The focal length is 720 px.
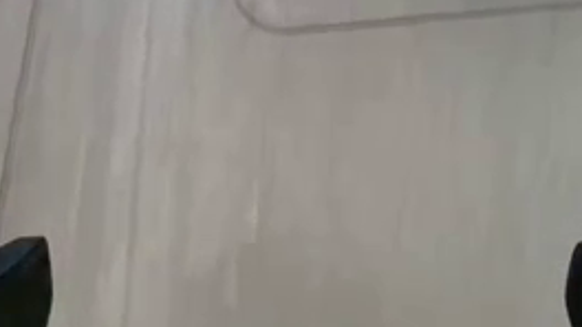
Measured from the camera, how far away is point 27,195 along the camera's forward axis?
1.083ft

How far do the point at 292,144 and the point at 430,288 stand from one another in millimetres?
91

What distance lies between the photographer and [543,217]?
337 mm

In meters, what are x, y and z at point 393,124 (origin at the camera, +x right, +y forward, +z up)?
(0.047, 0.341, 0.018)

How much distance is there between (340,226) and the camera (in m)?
0.33

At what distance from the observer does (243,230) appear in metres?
0.33

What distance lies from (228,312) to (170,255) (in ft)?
0.12

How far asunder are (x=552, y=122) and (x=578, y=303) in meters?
0.25

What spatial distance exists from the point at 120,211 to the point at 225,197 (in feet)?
0.17

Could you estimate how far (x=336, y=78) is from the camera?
0.34 metres

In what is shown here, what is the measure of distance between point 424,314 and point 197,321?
0.336 feet

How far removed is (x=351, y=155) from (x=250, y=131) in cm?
4.9

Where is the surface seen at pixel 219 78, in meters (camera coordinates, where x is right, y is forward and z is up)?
(-0.035, 0.341, 0.041)

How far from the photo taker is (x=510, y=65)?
13.64 inches

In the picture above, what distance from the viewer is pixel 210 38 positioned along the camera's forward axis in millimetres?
344

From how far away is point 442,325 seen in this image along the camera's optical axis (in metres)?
0.33

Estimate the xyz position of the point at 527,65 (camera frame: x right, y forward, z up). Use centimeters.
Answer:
(11.0, 34.7, 4.6)

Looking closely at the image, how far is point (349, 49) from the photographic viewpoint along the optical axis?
345mm
